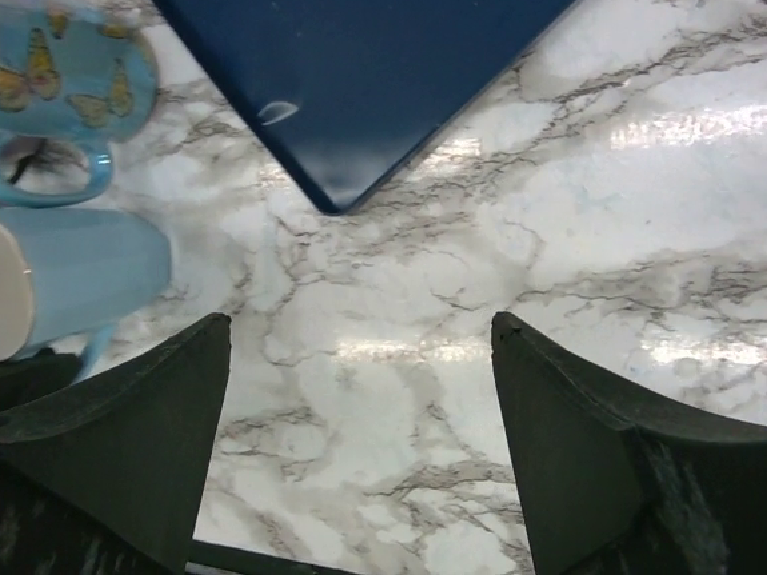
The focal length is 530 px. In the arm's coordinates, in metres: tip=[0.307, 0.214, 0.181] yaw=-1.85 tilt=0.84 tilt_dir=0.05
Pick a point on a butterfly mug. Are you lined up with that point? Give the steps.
Butterfly mug: pixel (44, 67)
Going straight down, the gripper lands at: (469, 267)
Offset right in the picture ≈ -0.209 m
Offset up in the picture ≈ 0.112 m
Picture right, in the arm's axes = (cos(yaw), sin(yaw)) = (cos(-1.85), sin(-1.85)) = (-0.276, -0.961)
Picture up, in the arm's axes = (-sin(yaw), cos(yaw)) = (0.961, -0.276)
Move = offset right × picture right + offset up × picture up = -0.209 × (-0.276, -0.961) + 0.112 × (0.961, -0.276) = (0.165, 0.170) m
Goal = tip + move = (0.307, 0.214) + (0.165, 0.170) = (0.472, 0.384) m
Length of the move = √(0.165² + 0.170²) = 0.237 m
Lined up (within 0.02 m)? 0.237 ≥ 0.02, so no
